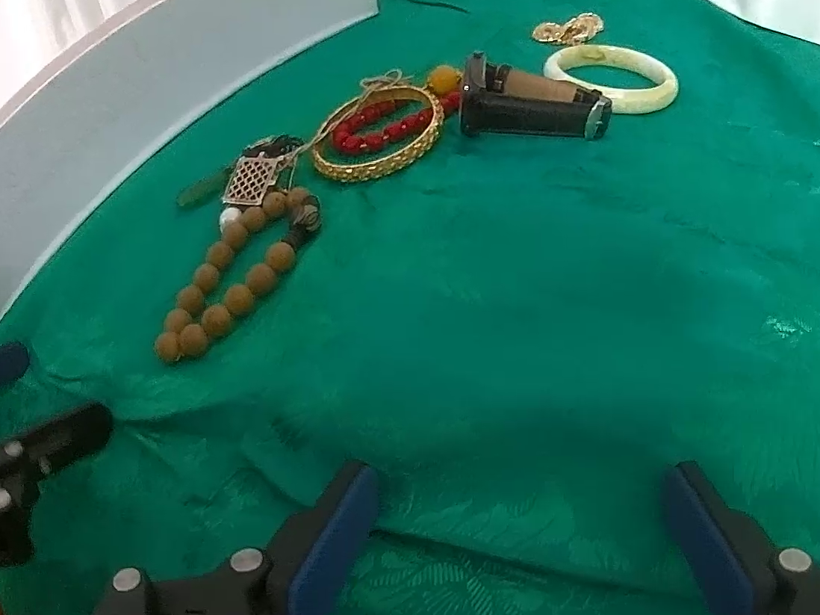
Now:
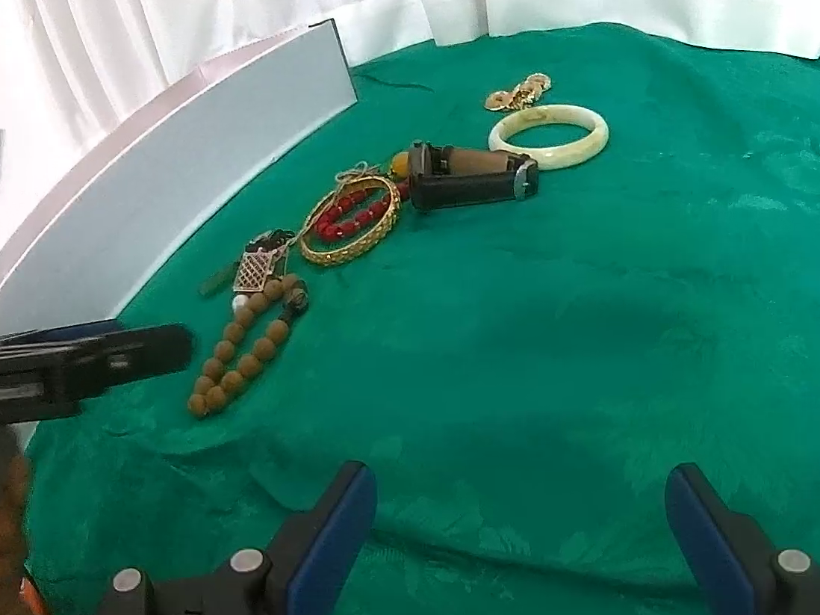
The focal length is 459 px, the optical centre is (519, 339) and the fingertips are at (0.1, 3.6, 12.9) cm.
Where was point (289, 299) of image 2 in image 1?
[298, 217]
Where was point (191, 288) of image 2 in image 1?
[167, 198]
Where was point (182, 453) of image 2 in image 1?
[149, 412]
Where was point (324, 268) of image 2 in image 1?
[342, 185]
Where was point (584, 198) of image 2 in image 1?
[657, 151]
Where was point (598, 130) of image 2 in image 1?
[669, 82]
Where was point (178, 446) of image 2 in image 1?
[142, 400]
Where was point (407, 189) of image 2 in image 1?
[455, 105]
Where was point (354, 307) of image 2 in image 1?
[382, 236]
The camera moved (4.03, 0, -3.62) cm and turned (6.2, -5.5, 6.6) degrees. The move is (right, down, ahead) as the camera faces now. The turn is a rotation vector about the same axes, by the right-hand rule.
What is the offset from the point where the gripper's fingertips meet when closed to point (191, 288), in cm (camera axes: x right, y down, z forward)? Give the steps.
Same point in image 1: (167, 198)
Lens distortion: too large to triangulate
Estimated depth: about 25.0 cm
Right of the camera: about -22.1 cm
Down from the camera: about -3.4 cm
From the fingertips = (right, down, depth) - fingertips = (-22.1, -3.4, 25.0) - (0.1, 3.6, 12.9) = (-22.2, -7.0, 12.1) cm
Between the fingers? no
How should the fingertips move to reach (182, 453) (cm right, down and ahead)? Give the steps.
Same point in image 1: (149, 412)
Lens distortion: too large to triangulate
Estimated depth: about 16.4 cm
Right of the camera: about -15.5 cm
Down from the camera: about 5.2 cm
From the fingertips = (right, down, depth) - fingertips = (-15.5, 5.2, 16.4) - (0.1, 3.6, 12.9) = (-15.6, 1.6, 3.5) cm
Between the fingers? no
